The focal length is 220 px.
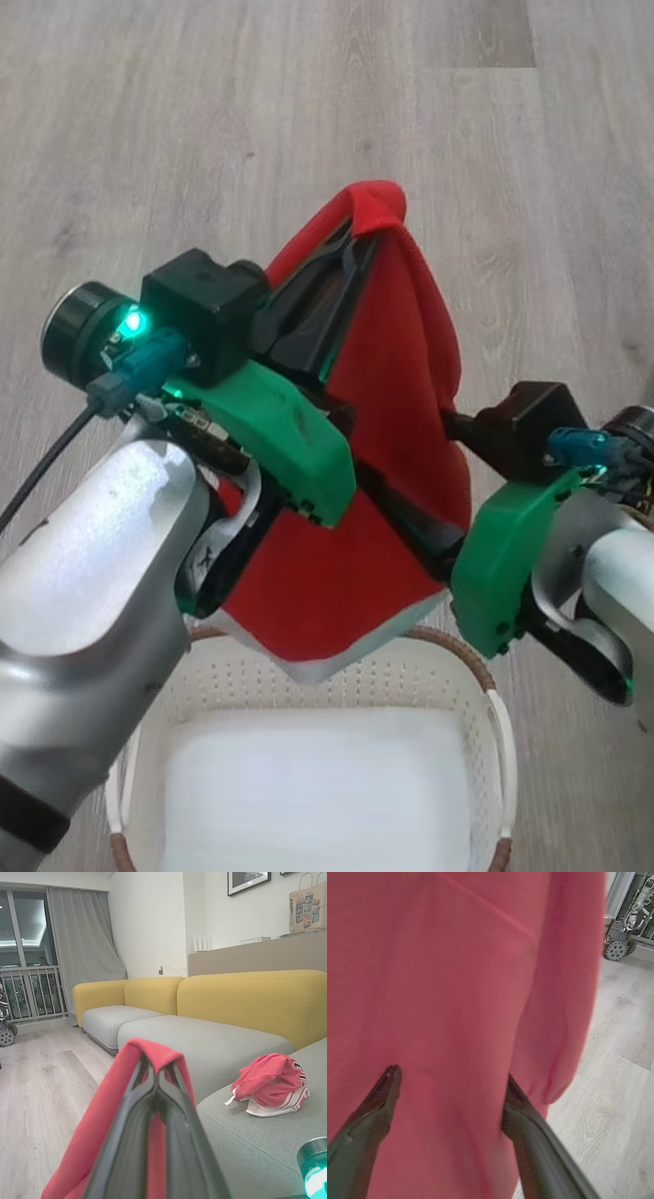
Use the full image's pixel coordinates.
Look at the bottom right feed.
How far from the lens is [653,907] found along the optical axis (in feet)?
9.45

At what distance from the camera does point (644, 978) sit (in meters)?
2.54

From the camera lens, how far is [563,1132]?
2.593 feet

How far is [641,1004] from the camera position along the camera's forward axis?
6.210 ft

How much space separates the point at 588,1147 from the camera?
0.77 meters

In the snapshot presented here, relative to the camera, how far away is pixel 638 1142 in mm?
835

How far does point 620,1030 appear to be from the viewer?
1.48m

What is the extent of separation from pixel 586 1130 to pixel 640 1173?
0.17 meters

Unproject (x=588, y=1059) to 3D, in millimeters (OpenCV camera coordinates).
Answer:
(440, 112, 1151)

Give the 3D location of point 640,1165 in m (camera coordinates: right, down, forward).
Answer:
(0.444, 0.390, 0.765)

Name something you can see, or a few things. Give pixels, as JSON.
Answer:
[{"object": "hanging garment", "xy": [434, 985]}]

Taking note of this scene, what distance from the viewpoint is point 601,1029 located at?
1.44 metres

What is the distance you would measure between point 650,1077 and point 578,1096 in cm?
42.7
